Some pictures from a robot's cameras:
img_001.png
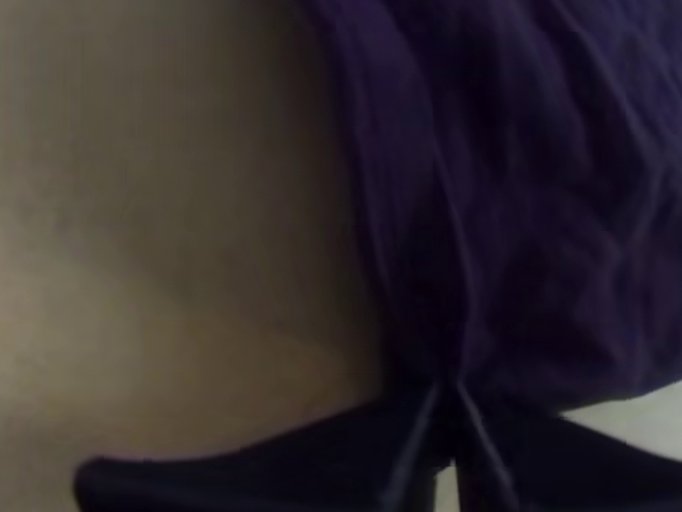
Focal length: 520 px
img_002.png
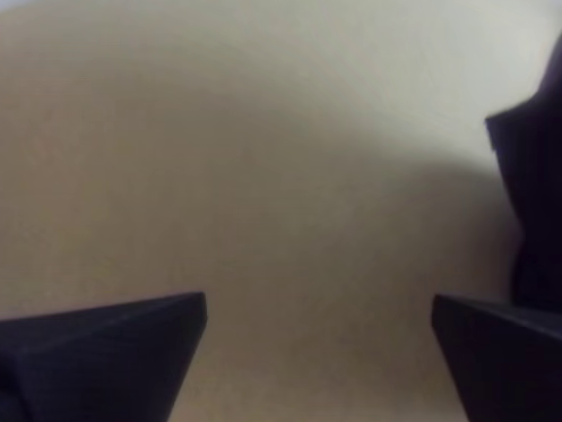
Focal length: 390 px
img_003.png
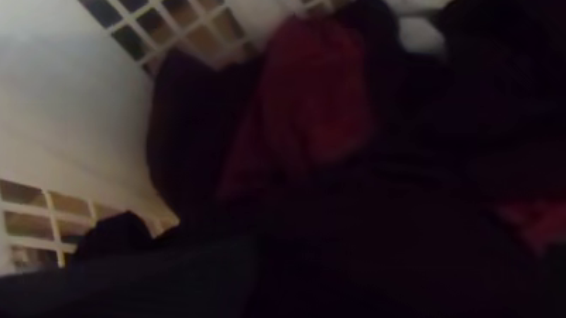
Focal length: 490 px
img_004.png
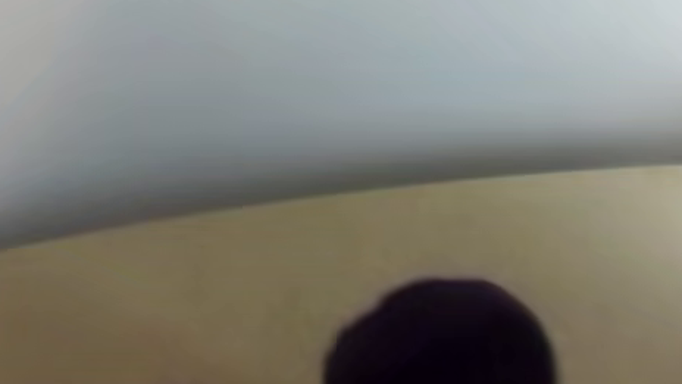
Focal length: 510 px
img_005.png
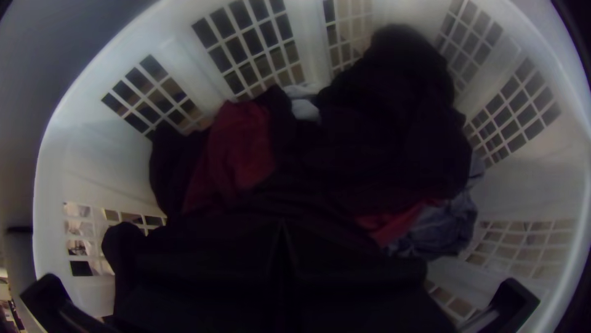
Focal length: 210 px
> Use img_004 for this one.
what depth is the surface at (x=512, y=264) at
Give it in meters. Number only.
0.278
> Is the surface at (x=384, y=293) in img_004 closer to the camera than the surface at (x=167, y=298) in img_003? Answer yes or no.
no
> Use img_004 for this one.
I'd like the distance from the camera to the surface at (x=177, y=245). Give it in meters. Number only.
0.291
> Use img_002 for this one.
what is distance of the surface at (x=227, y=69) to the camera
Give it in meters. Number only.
0.332
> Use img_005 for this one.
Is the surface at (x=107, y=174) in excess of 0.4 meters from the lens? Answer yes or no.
no
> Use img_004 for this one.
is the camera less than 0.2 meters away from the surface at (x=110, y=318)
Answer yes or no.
no
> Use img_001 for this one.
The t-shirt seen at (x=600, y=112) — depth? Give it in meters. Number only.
0.127
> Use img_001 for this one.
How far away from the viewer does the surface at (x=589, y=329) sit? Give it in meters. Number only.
0.127
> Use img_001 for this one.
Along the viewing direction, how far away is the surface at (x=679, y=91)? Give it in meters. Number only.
0.134
